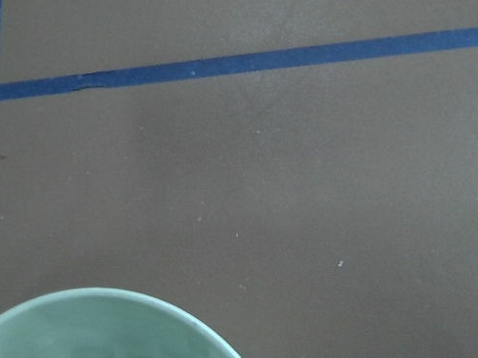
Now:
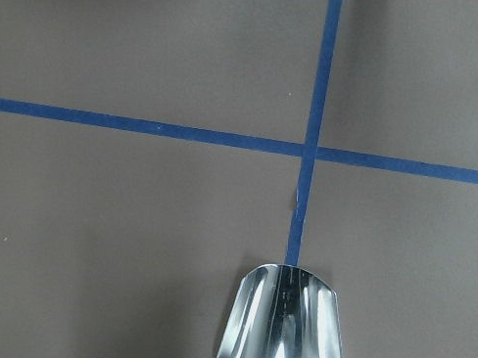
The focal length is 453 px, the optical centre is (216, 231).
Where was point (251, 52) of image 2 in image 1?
out of view
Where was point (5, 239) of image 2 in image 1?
[340, 263]
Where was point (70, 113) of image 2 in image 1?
[394, 43]
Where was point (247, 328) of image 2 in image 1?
out of view
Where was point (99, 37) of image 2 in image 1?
out of view
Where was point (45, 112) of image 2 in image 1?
[354, 51]
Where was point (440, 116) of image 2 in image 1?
out of view
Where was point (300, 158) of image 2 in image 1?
out of view
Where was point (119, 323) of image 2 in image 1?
out of view
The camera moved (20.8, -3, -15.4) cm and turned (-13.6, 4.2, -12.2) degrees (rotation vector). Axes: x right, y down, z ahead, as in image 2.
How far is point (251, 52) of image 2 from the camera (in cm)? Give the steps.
In image 1: out of view, so can't triangulate
Depth by eye ~ 34.8 cm
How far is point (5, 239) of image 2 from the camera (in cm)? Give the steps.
In image 1: (340, 263)
Lens distortion: small
Corrected for the turn = (340, 263) rotated by (13.6, -4.2, 12.2) degrees = (308, 178)
Disparity in x = 308 - 5 = 303 px
Pixels from centre = 308 - 216 = 92 px
Depth = (focal length * move right - pixels from centre * move ahead) / disparity = (453 * 20.8 - 92 * (-15.4)) / 303 = (9422.4 - (-1416.8)) / 303 = 10839.2 / 303 = 35.8 cm
